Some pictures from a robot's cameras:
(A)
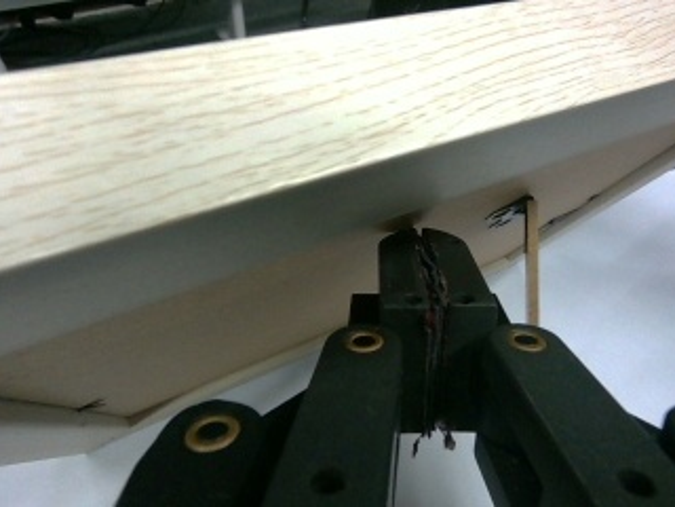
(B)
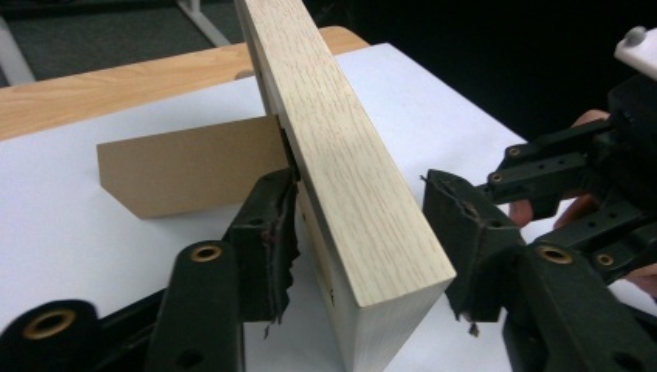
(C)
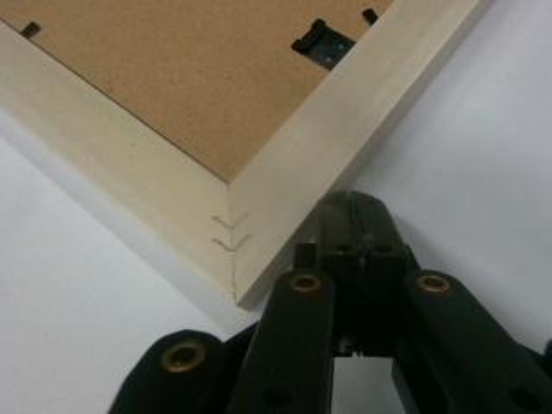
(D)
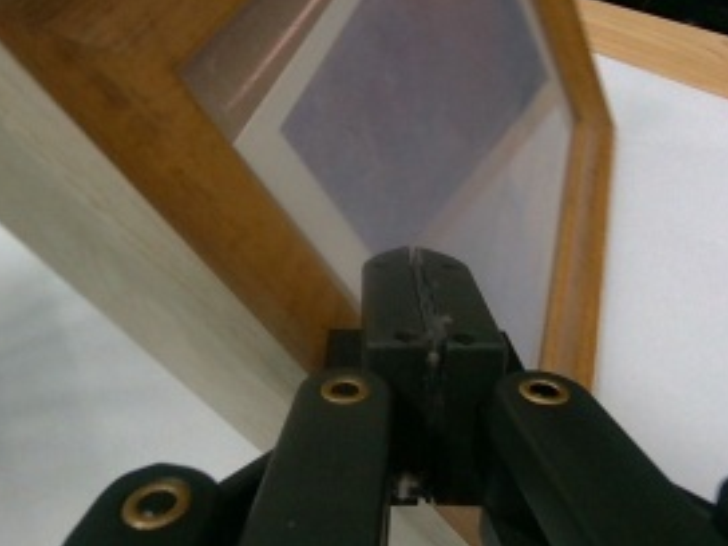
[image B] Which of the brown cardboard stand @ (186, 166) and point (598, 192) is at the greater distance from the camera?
The brown cardboard stand @ (186, 166).

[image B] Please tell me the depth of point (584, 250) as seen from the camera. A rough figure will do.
Roughly 16 centimetres.

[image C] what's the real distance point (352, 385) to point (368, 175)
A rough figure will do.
Roughly 6 centimetres.

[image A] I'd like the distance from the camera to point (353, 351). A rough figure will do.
Roughly 7 centimetres.

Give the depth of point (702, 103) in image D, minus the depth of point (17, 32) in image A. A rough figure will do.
-139 centimetres.

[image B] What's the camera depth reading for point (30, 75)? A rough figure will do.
Roughly 114 centimetres.

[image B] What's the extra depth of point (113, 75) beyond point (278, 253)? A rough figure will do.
Roughly 30 centimetres.

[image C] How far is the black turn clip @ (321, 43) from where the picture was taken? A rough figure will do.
Roughly 13 centimetres.

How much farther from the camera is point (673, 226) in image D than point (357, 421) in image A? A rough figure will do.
21 centimetres.

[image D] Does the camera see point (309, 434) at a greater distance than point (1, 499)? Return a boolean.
False

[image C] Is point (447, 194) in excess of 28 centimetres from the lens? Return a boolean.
False

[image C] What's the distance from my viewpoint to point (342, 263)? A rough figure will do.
Roughly 7 centimetres.

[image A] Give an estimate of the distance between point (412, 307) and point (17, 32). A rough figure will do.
Roughly 214 centimetres.

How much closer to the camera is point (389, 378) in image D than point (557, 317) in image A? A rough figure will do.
18 centimetres.

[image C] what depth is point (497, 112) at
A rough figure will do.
Roughly 12 centimetres.

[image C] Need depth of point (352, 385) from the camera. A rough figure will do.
Roughly 9 centimetres.

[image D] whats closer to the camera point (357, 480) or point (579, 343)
Point (357, 480).

